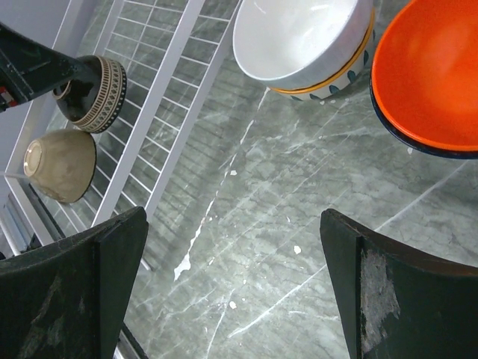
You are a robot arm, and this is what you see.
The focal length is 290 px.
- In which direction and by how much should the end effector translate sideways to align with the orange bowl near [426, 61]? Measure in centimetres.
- 13.0 centimetres right
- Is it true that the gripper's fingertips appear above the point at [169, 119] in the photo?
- no
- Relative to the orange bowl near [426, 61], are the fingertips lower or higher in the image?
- lower
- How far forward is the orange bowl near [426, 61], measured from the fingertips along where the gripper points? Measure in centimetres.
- 11.0 centimetres
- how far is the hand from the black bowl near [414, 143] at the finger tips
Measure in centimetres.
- 12.3 centimetres
